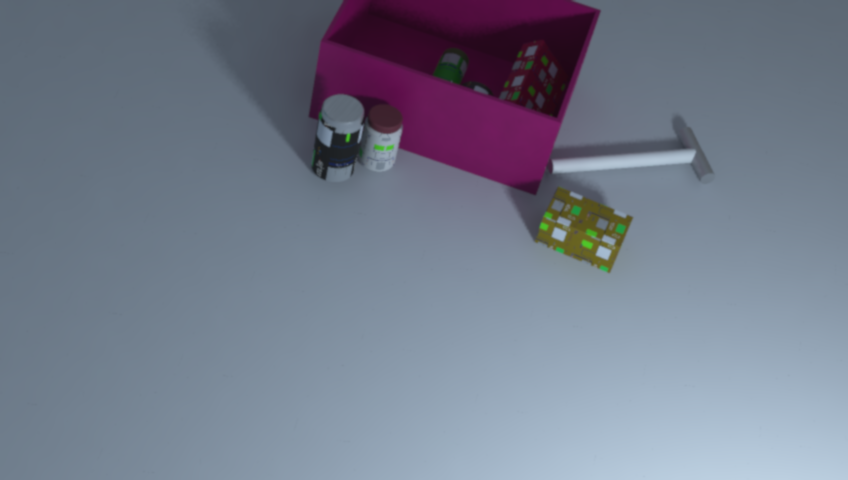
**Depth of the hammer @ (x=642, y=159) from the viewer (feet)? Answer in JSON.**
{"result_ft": 8.4}

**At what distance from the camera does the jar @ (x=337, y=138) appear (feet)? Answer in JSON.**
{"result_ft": 7.7}

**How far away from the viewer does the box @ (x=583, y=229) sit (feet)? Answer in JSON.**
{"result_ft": 7.8}

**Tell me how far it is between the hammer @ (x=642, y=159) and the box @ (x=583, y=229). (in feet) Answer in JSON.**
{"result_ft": 0.8}

